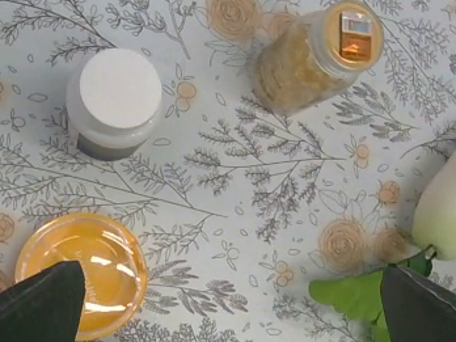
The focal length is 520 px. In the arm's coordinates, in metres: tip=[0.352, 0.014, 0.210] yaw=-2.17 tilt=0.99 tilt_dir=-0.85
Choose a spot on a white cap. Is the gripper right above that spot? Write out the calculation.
White cap: pixel (114, 95)
Where the gripper would land: (135, 262)
Gap right in the picture: about -0.024 m
Gap up in the picture: about 0.079 m
Picture right, in the arm's axes = (cos(yaw), sin(yaw)) = (cos(-2.17), sin(-2.17)) = (-0.564, -0.826)
Picture up, in the arm's axes = (-sin(yaw), cos(yaw)) = (0.826, -0.564)
Move = gap right * picture right + gap up * picture up = -0.024 * (-0.564, -0.826) + 0.079 * (0.826, -0.564) = (0.079, -0.025) m
Target = tip + move = (0.352, 0.014) + (0.079, -0.025) = (0.431, -0.011) m
Distance to move = sqrt(0.079^2 + (-0.025)^2) = 0.083 m
Lined up (within 0.02 m)? 0.083 >= 0.02, so no
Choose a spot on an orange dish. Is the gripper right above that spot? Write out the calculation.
Orange dish: pixel (95, 241)
Where the gripper would land: (135, 262)
Gap right in the picture: about -0.024 m
Gap up in the picture: about 0.012 m
Picture right, in the arm's axes = (cos(yaw), sin(yaw)) = (cos(-2.17), sin(-2.17)) = (-0.564, -0.826)
Picture up, in the arm's axes = (-sin(yaw), cos(yaw)) = (0.826, -0.564)
Move = gap right * picture right + gap up * picture up = -0.024 * (-0.564, -0.826) + 0.012 * (0.826, -0.564) = (0.023, 0.013) m
Target = tip + move = (0.352, 0.014) + (0.023, 0.013) = (0.375, 0.027) m
Distance to move = sqrt(0.023^2 + 0.013^2) = 0.026 m
Lined up (within 0.02 m)? 0.026 >= 0.02, so no
